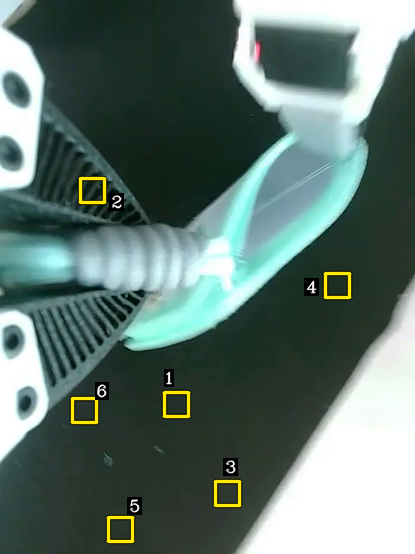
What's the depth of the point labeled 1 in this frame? 414 mm
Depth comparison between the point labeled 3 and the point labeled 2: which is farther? the point labeled 3
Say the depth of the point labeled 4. 502 mm
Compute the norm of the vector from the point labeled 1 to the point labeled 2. 351 mm
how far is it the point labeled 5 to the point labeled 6 133 mm
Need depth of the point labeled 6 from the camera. 370 mm
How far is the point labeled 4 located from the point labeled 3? 281 mm
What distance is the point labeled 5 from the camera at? 395 mm
